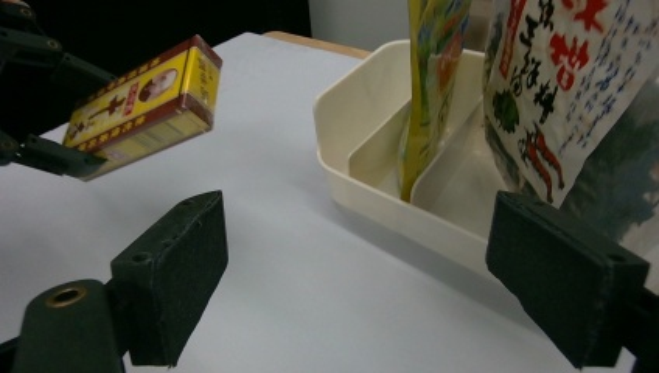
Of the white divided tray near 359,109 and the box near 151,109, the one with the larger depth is the white divided tray.
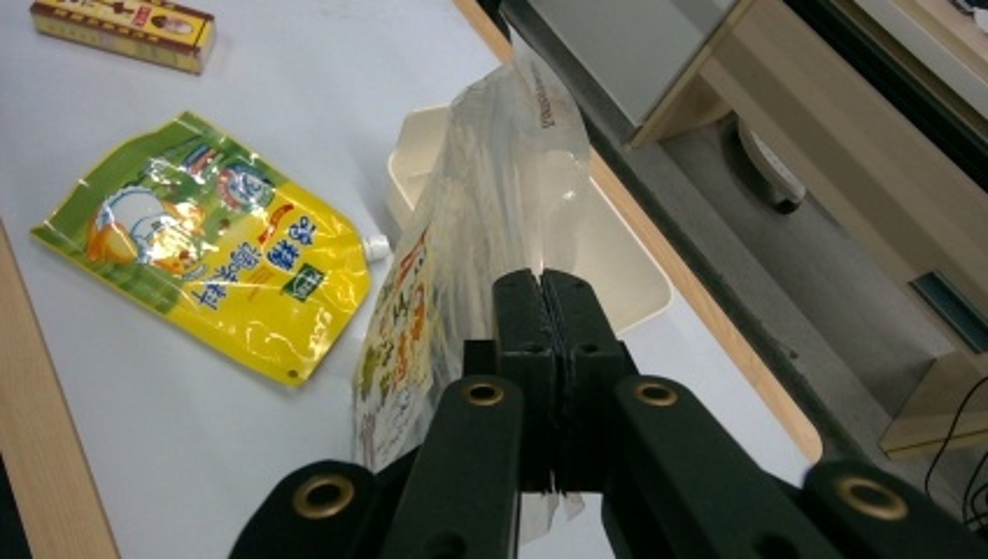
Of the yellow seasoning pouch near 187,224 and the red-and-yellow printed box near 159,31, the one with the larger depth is the red-and-yellow printed box.
